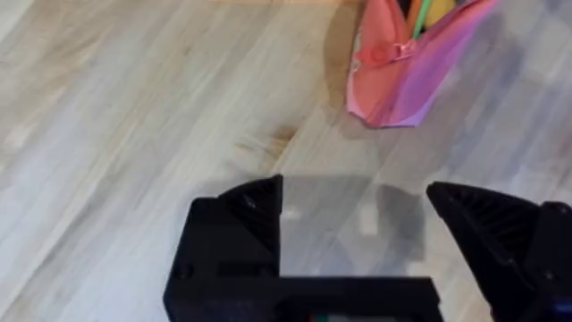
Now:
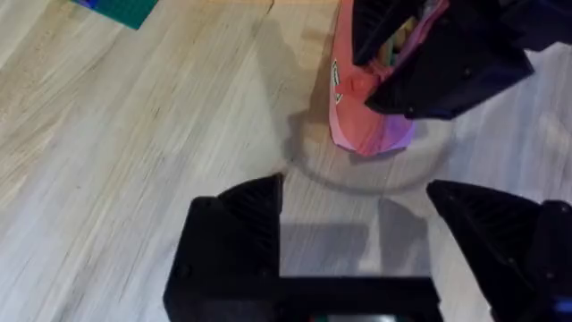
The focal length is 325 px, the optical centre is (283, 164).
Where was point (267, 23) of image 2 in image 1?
out of view
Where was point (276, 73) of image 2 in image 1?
[307, 30]
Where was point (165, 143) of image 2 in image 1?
[191, 80]
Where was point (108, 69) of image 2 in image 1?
out of view
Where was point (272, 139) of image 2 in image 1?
[290, 94]
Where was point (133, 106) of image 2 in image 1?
[167, 39]
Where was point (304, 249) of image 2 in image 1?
[298, 199]
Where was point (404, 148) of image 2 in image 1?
[413, 126]
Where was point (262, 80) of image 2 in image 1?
[291, 35]
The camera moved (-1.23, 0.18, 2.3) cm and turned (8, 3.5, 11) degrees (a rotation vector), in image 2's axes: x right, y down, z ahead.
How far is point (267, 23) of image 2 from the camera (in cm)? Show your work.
Match in image 1: out of view, so can't triangulate
Depth by eye ~ 35.8 cm
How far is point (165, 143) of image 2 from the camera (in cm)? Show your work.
Match in image 1: (191, 80)
Lens distortion: small
Corrected for the turn = (191, 80) rotated by (-8, -3.5, -11) degrees = (161, 146)
Parallax in x = 161 - 165 = -4 px, too small to triangulate
Depth by eye ~ 32.1 cm
